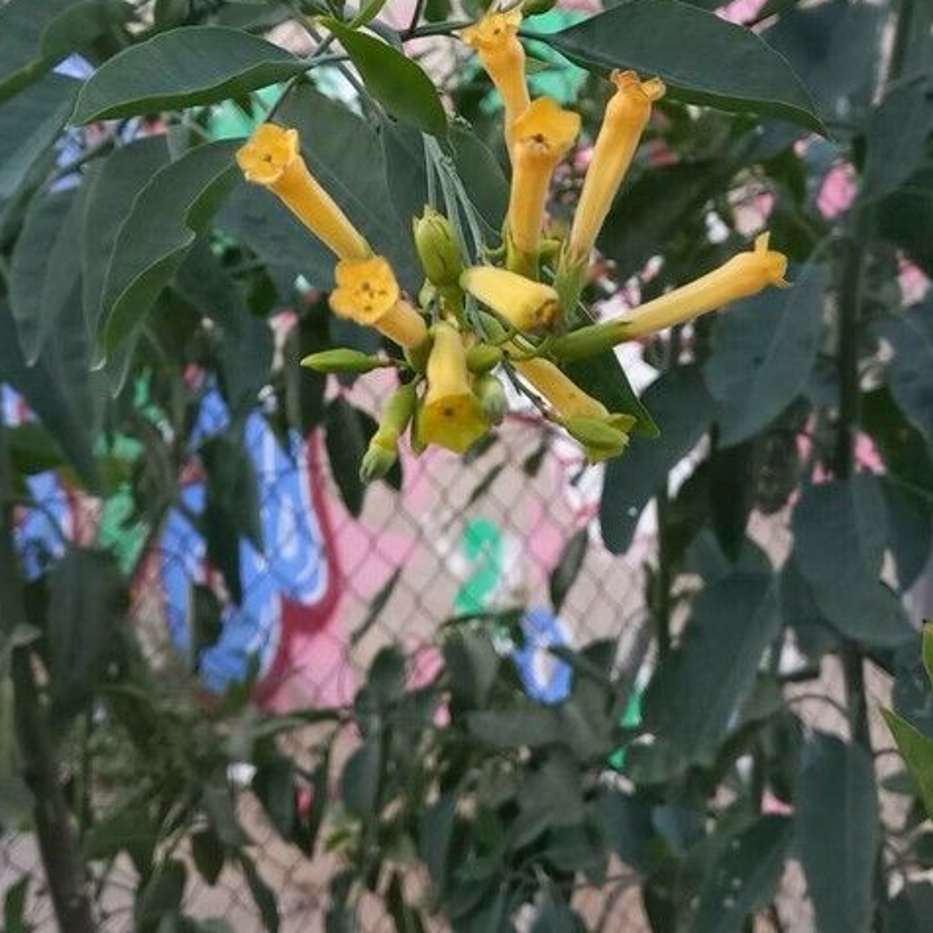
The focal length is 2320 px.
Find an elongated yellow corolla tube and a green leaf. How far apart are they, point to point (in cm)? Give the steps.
Elongated yellow corolla tube: pixel (609, 160), depth ≈ 41.9 cm
Green leaf: pixel (692, 57), depth ≈ 44.1 cm
Difference in the image plane ≈ 2.8 cm
Depth difference = 44.1 - 41.9 = 2.2 cm
Distance = sqrt(difference in the image plane^2 + depth difference^2) = sqrt(2.8^2 + 2.2^2) = 3.6 cm
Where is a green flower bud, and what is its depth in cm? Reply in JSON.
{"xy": [387, 433], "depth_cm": 39.8}
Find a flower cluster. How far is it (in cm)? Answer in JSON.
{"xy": [497, 283], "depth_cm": 39.3}
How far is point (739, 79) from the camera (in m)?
0.436
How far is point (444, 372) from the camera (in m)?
0.384
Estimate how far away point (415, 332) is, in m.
0.401
